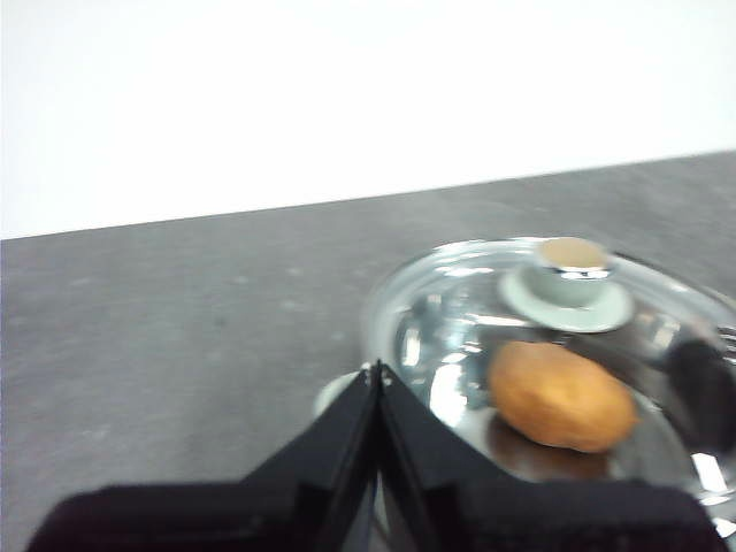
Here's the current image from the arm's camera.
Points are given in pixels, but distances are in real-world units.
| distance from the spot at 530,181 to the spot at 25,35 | 28.8 inches |
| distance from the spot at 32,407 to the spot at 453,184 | 26.5 inches |
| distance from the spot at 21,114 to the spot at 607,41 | 33.7 inches |
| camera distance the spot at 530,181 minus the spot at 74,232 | 5.6 inches |
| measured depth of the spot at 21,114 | 25.6 inches |
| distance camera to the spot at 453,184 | 35.2 inches |
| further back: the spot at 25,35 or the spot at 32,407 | the spot at 25,35 |
